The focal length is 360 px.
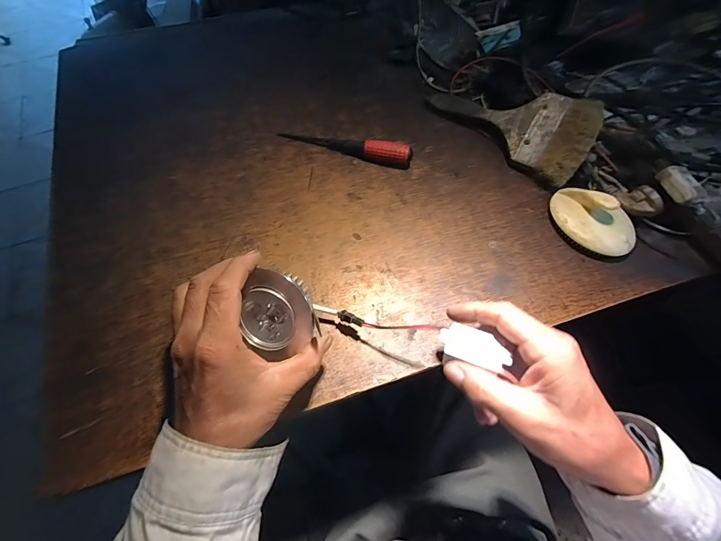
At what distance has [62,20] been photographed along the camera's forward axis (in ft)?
6.44

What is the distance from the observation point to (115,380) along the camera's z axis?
0.30 m

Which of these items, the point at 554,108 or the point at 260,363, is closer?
the point at 260,363

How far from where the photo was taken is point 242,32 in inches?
23.13

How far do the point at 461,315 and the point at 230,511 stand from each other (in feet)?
0.71

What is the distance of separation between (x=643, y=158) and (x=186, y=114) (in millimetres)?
571

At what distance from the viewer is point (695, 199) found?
0.39m

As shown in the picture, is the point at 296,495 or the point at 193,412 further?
the point at 296,495

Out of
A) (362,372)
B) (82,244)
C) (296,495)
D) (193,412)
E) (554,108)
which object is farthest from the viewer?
(296,495)

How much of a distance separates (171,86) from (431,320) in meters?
0.48

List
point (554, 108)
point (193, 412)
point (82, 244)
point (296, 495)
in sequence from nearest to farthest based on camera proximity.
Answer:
point (193, 412) < point (82, 244) < point (554, 108) < point (296, 495)

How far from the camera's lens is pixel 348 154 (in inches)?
17.44

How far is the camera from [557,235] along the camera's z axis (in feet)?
1.35

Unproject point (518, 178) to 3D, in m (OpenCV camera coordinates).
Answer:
(0.193, -0.114, 0.445)

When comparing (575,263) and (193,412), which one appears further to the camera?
(575,263)

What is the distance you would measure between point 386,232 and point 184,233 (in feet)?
0.71

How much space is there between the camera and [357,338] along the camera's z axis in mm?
338

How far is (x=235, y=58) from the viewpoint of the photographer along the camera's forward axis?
54.7 centimetres

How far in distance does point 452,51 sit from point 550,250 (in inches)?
13.88

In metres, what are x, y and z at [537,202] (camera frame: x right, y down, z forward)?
(0.209, -0.081, 0.432)

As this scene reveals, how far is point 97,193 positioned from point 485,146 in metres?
0.47

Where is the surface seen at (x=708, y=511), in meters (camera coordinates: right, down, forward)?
(0.230, 0.160, 0.250)

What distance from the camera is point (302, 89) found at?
501 millimetres
